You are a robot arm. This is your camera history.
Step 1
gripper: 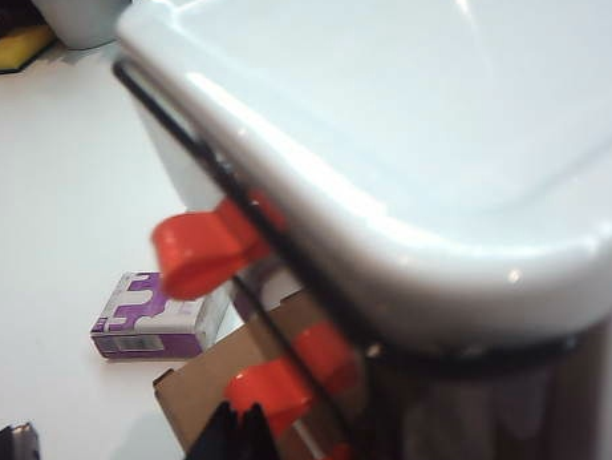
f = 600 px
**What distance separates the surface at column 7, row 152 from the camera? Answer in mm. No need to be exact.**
681mm.

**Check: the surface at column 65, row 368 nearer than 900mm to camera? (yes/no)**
Yes.

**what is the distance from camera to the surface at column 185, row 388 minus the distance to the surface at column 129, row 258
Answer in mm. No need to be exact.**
-225mm.

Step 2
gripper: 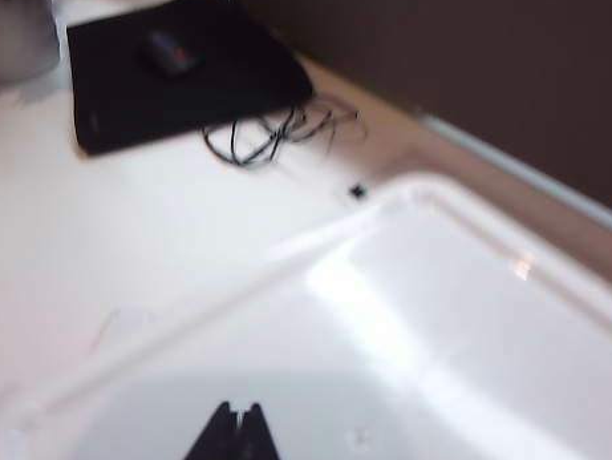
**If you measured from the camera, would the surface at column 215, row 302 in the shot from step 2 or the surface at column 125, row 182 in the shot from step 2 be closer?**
The surface at column 215, row 302 in the shot from step 2.

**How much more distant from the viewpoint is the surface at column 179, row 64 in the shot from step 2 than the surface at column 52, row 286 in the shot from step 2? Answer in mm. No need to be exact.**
218mm.

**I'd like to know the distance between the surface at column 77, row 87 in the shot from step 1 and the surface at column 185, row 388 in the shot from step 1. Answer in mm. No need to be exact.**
630mm.

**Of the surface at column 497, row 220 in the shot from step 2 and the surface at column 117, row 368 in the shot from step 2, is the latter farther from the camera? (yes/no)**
No.

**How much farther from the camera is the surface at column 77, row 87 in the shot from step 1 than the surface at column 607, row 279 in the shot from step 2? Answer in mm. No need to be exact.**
284mm.

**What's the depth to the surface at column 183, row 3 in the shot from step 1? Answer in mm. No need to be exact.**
147mm.

